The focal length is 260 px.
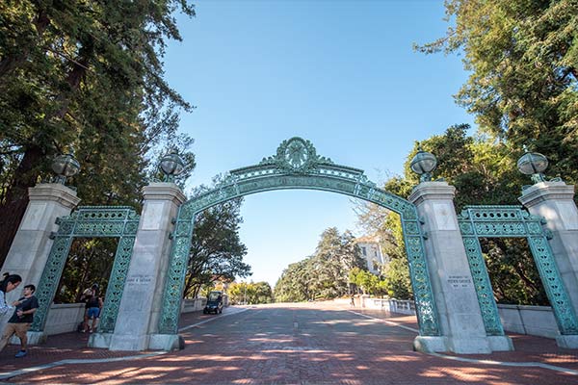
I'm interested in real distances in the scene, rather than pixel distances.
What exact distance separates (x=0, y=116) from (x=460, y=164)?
1879 centimetres

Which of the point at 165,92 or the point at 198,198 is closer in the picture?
the point at 198,198

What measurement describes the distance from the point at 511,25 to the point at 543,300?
11.6 m

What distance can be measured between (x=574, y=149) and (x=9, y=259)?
59.5 feet

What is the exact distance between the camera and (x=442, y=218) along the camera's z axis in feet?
22.8

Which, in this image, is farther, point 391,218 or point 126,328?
point 391,218

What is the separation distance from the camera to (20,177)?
743 centimetres

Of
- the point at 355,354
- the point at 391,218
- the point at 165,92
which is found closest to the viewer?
the point at 355,354

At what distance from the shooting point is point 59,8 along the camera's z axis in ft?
21.4

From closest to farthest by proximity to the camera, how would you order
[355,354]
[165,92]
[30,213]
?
[355,354]
[30,213]
[165,92]

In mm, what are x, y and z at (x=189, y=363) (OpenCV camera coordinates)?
(-1968, 3376, 5180)

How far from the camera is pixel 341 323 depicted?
13102 millimetres

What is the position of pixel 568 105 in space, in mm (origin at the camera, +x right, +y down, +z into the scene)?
(9857, -3071, 9242)

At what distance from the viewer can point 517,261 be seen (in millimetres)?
11508

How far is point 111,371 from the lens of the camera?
4.56 meters

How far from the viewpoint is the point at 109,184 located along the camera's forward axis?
10164mm

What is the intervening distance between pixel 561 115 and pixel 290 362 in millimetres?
12583

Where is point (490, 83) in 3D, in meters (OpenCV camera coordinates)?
(9.17, -4.97, 11.92)

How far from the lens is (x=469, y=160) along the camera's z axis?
14.9 meters

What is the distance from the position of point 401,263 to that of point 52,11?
896 inches

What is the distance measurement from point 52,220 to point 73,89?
150 inches

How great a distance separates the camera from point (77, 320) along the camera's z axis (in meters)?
10.3

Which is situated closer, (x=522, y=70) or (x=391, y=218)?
(x=522, y=70)
